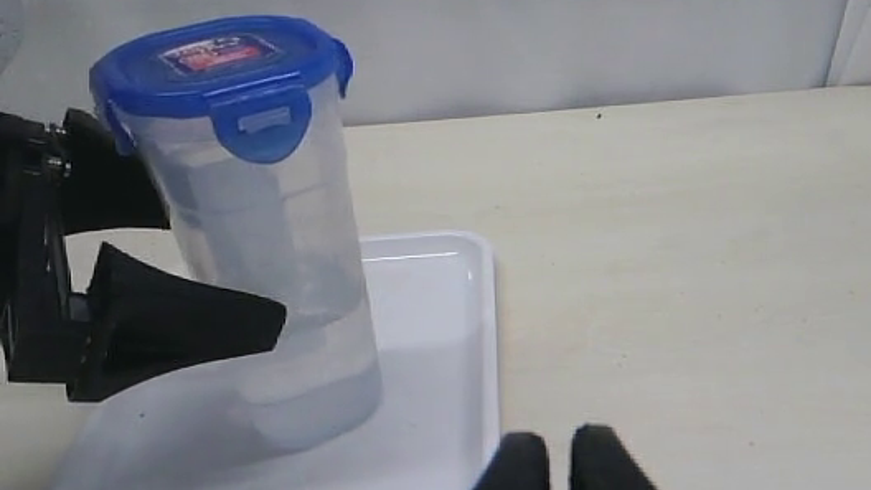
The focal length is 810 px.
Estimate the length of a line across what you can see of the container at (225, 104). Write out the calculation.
Physical size: about 19.1 cm
Opposite edges: (196, 25), (374, 410)
Size in pixels = sqrt((374 - 196)^2 + (410 - 25)^2) = 424 px
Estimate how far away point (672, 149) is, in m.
0.64
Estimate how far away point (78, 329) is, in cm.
26.3
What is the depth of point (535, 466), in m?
0.10
